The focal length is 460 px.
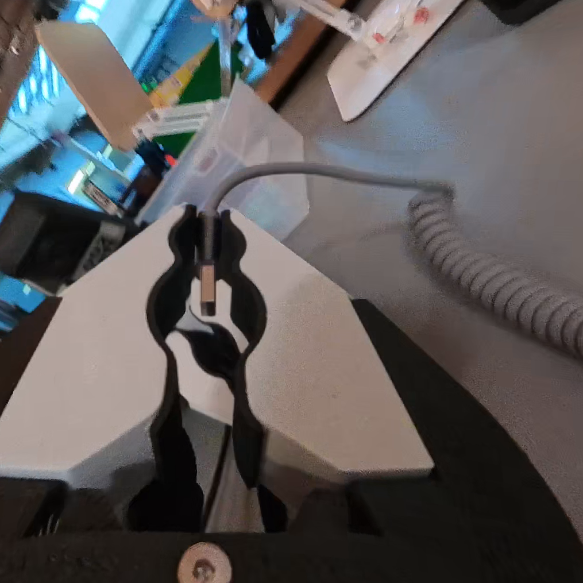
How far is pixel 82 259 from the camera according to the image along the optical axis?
9.70 inches

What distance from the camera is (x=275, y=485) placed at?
79 millimetres

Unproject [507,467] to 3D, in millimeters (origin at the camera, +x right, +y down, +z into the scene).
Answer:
(29, 24, 73)

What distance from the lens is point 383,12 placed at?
489mm

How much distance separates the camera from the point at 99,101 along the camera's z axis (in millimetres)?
710

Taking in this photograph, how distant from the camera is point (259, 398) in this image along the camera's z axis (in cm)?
7.7

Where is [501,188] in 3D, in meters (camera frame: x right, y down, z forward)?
(0.091, -0.048, 0.225)

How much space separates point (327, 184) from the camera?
1.301 ft

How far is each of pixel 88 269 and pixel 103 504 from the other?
0.734 ft

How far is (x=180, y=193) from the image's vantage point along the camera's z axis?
1.190 feet

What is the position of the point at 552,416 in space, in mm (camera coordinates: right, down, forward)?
(74, 36, 158)

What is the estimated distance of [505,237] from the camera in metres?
0.209

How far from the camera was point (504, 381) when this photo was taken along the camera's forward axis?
0.574ft
